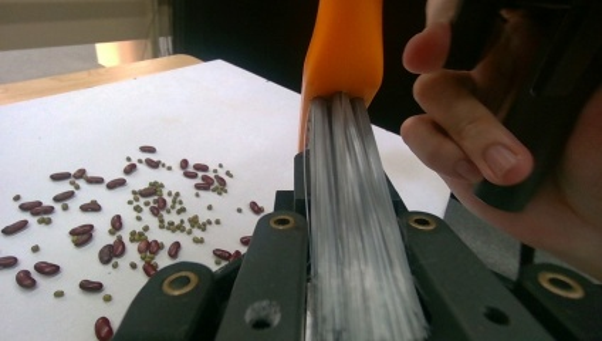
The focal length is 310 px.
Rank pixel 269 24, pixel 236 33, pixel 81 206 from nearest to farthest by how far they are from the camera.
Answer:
pixel 81 206, pixel 269 24, pixel 236 33

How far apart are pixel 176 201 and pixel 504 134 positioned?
10.63 inches

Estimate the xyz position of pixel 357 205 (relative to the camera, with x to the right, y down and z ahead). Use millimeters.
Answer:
(14, 9, 77)

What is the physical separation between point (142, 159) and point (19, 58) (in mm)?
1444

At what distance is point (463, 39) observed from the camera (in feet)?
0.366

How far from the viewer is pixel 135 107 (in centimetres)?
42.2

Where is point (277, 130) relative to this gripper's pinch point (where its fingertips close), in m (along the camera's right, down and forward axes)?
(-0.044, -0.061, 0.339)

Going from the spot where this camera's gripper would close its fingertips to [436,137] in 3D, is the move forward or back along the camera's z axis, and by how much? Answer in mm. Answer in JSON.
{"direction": "forward", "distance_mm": 29}

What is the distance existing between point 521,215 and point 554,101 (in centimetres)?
5.7

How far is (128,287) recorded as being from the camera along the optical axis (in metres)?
0.220

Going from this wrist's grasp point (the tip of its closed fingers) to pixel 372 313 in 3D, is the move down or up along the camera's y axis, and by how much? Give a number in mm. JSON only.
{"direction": "down", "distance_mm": 25}

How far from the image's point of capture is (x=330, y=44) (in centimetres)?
9.6

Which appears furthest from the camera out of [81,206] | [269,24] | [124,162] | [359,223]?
[269,24]

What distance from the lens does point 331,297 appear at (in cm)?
6.0

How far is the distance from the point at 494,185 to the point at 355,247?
97 mm

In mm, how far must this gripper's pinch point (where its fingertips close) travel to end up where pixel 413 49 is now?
59

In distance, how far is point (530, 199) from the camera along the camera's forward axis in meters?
0.136

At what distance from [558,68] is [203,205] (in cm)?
27.7

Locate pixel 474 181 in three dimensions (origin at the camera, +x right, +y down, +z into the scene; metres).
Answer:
(0.078, 0.005, 0.137)

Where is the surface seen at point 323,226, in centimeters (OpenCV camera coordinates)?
(0.5, 1.3, 7.3)

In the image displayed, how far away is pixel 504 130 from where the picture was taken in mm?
120

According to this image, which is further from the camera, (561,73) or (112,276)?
(112,276)

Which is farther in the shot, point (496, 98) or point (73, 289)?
point (73, 289)

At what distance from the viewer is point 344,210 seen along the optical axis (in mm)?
75

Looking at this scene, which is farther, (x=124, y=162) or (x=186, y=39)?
(x=186, y=39)

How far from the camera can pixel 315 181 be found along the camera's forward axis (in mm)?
84

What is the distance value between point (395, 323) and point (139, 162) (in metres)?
0.336
